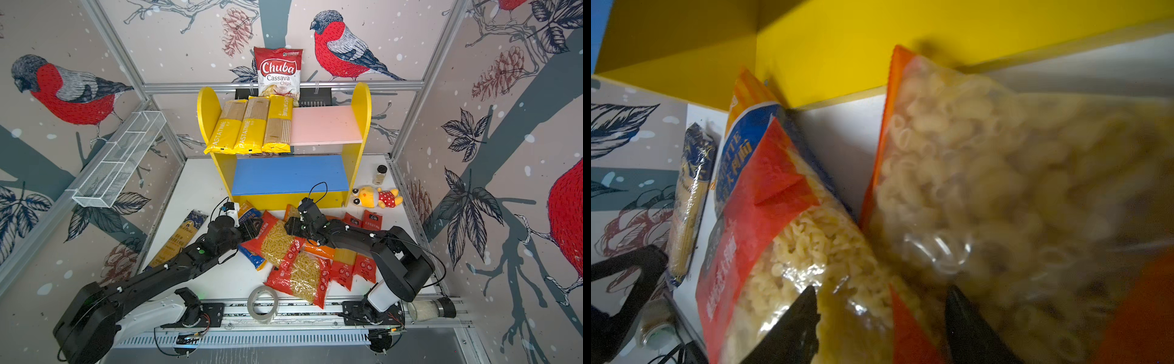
- fingertip-to-orange bag near x=1001, y=176 distance: 73 millimeters
